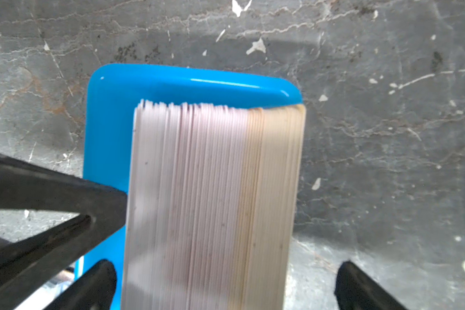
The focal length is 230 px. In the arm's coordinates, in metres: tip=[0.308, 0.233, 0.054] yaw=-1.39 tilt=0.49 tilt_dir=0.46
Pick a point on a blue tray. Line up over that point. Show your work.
Blue tray: pixel (110, 136)
Going straight down, the gripper lands at: (230, 271)
Offset right in the image ≈ -0.058 m
Offset up in the image ≈ 0.051 m
Image right, in the arm's axes = (cos(yaw), sin(yaw)) = (cos(-1.39), sin(-1.39)) = (0.180, -0.984)
Image up, in the arm's axes = (-sin(yaw), cos(yaw)) = (0.984, 0.180)
Move = offset right × image right + offset up × image up = -0.058 × (0.180, -0.984) + 0.051 × (0.984, 0.180) = (0.040, 0.066) m
Target = tip + move = (0.308, 0.233) + (0.040, 0.066) = (0.348, 0.299) m
Length of the move = √(0.040² + 0.066²) = 0.077 m
Lined up to begin with (within 0.02 m)? 0.077 ≥ 0.02, so no
